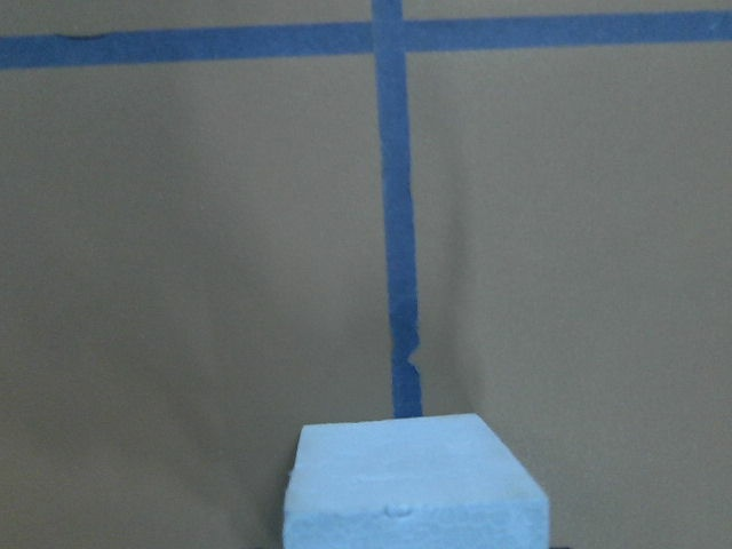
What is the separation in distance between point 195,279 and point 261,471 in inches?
2.69

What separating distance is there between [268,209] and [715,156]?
15.3 cm

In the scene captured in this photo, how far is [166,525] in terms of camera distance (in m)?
0.179

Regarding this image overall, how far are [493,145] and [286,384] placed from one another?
0.105 m

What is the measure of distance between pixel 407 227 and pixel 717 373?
0.396ft

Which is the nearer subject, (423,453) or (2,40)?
(423,453)

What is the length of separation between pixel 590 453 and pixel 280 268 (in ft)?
0.409

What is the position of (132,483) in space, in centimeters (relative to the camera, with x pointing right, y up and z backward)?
(-7.8, -6.9, -17.8)

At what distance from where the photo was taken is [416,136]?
175 millimetres

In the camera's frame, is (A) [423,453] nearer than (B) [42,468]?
Yes

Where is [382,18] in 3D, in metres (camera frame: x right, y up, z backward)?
(0.005, 0.083, -0.171)

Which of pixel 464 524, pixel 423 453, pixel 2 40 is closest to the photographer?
pixel 464 524

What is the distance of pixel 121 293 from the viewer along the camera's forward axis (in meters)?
0.173

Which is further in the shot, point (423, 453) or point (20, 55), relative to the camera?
point (20, 55)

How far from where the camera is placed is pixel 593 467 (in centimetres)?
18.5

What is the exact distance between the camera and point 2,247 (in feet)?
0.559

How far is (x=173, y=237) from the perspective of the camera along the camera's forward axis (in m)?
0.173

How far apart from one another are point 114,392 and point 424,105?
13.9cm

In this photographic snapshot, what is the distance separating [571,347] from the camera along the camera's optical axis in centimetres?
18.2

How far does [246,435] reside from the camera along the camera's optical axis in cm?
17.8

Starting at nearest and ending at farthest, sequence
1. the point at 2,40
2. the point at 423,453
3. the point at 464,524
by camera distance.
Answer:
the point at 464,524
the point at 423,453
the point at 2,40

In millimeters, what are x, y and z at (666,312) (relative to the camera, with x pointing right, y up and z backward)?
(104, -12, -183)

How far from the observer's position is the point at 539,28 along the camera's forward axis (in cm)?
17.4
